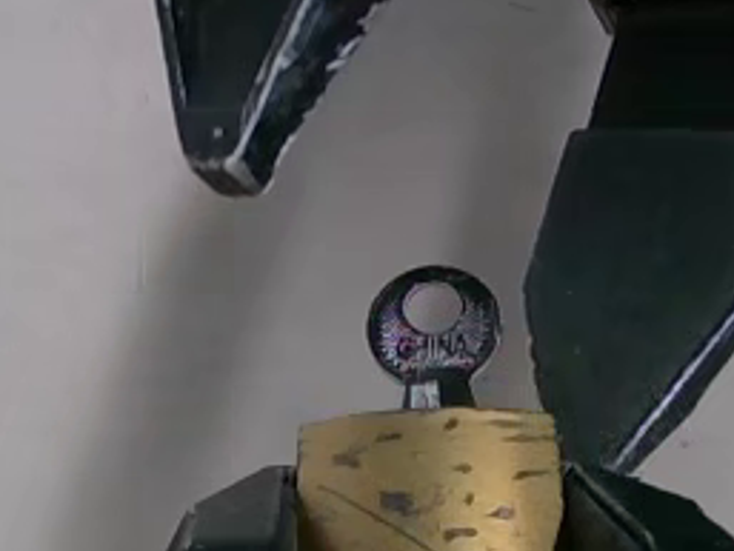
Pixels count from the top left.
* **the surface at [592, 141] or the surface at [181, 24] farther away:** the surface at [592, 141]
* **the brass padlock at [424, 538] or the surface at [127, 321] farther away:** the surface at [127, 321]
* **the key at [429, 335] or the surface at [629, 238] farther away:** the surface at [629, 238]
